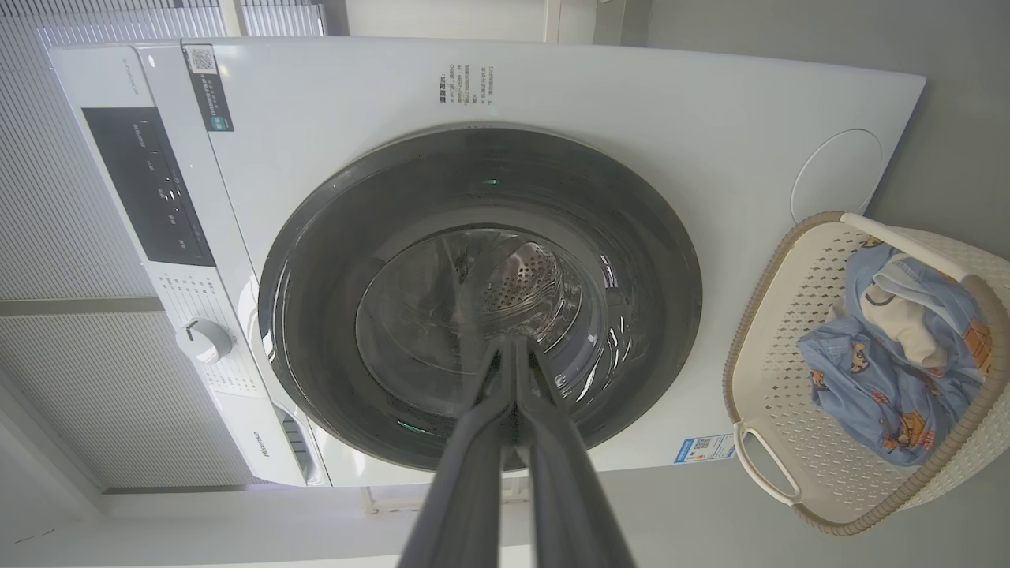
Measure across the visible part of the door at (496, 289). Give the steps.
Physical size ≈ 44.7 cm
Opposite edges: (267, 325), (696, 259)
Apparent size = sqrt((696 - 267)^2 + (325 - 259)^2) = 434 px
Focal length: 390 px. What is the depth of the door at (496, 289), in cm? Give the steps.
Depth = focal length * physical size / apparent size = 390 * 44.7 / 434 = 40.2 cm
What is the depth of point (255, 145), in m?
0.348
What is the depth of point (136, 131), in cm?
33.6
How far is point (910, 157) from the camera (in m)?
0.410
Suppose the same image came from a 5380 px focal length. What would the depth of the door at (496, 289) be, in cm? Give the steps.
Depth = focal length * physical size / apparent size = 5380 * 44.7 / 434 = 554.1 cm
